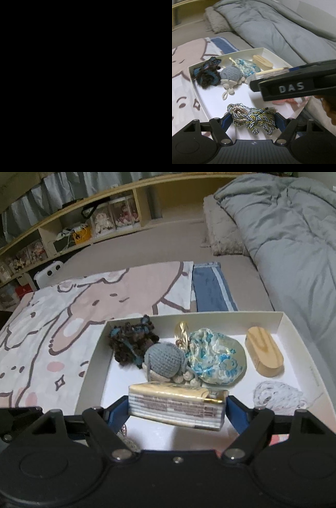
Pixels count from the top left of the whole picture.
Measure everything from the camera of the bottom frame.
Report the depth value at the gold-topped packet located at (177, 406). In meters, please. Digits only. 0.119
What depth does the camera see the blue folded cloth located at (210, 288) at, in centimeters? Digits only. 43.3
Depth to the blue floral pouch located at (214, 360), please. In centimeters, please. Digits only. 25.8
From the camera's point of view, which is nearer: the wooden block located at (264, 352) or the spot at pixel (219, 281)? wooden block located at (264, 352)
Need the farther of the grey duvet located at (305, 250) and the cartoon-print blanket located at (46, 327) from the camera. cartoon-print blanket
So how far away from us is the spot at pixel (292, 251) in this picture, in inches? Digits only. 13.7
